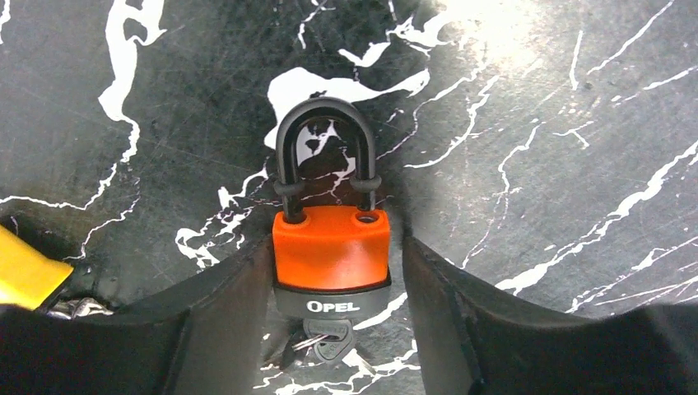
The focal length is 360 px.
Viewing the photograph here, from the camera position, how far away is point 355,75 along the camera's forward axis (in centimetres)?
10.7

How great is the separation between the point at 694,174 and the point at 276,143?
0.150 m

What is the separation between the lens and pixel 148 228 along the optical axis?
146mm

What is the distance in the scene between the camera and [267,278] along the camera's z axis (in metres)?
0.132

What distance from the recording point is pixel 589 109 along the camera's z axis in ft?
0.371

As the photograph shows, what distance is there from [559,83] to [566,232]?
0.067 meters

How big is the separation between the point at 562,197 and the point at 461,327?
3.50 inches

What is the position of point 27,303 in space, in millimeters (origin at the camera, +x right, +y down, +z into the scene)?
(-121, 39, 134)

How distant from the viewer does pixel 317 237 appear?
0.125 m

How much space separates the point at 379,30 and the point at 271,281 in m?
0.096

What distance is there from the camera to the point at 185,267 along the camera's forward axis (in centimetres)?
16.0

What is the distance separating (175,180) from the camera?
131mm

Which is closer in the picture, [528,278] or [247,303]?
[247,303]

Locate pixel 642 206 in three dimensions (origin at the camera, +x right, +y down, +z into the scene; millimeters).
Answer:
(117, 2, 137)

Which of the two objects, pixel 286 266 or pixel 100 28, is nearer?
pixel 100 28

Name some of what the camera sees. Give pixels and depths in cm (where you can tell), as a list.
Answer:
- orange padlock (331, 248): 12.5 cm
- black marbled table (535, 123): 11.6 cm
- key (330, 340)
- yellow padlock (24, 271): 13.6 cm

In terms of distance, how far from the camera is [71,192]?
0.443 ft

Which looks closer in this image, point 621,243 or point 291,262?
point 291,262
